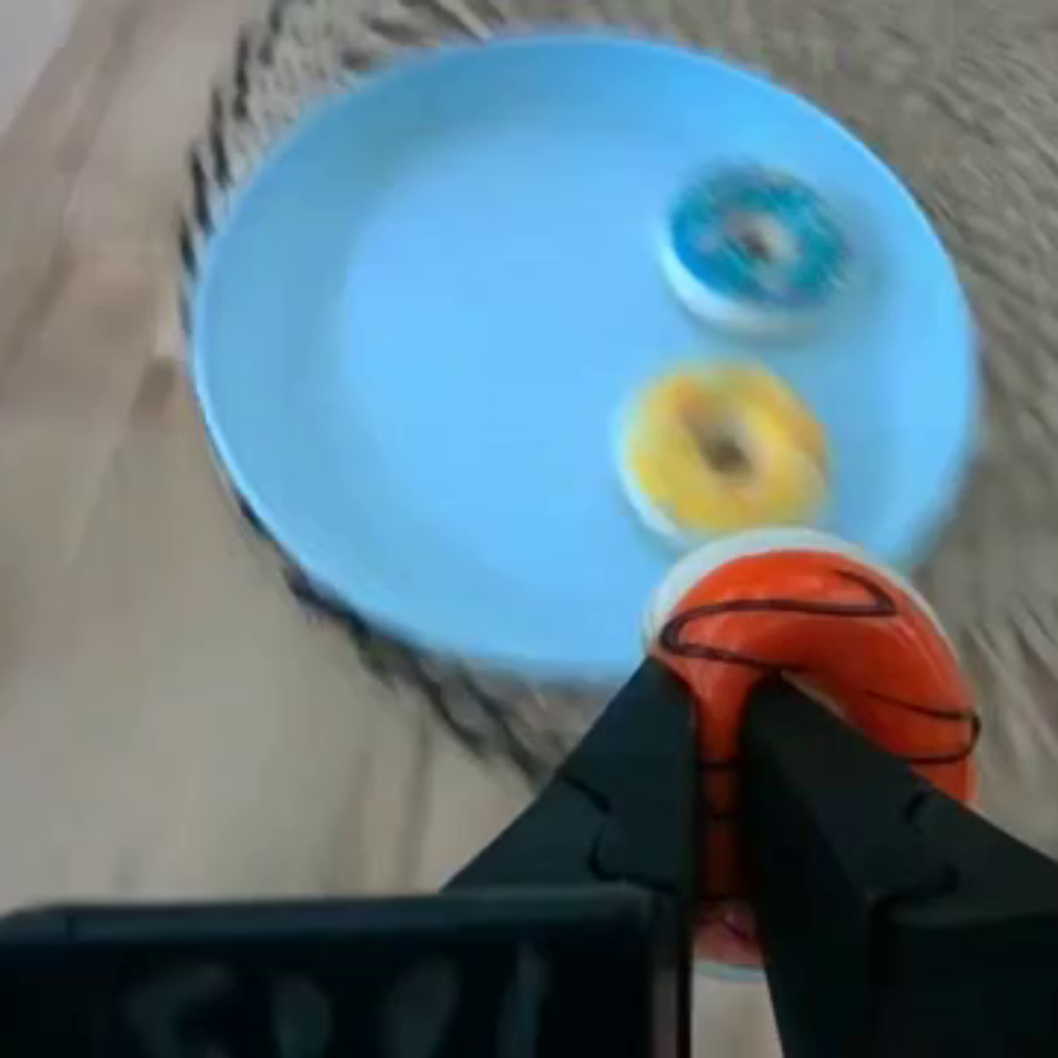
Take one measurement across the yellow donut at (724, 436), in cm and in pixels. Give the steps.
True span ≈ 4.8 cm
Edge pixels: (620, 463), (821, 434)
Span in the image = √((821 − 620)² + (463 − 434)²) = 203 px
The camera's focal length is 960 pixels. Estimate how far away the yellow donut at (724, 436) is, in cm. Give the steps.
Distance = focal length × true span / span in the image = 960 × 4.8 / 203 = 22.7 cm
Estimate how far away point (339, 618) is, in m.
0.222
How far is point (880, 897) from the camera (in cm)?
6.1
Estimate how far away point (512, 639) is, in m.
0.206
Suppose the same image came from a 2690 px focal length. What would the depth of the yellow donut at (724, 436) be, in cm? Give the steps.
Distance = focal length × true span / span in the image = 2690 × 4.8 / 203 = 63.6 cm
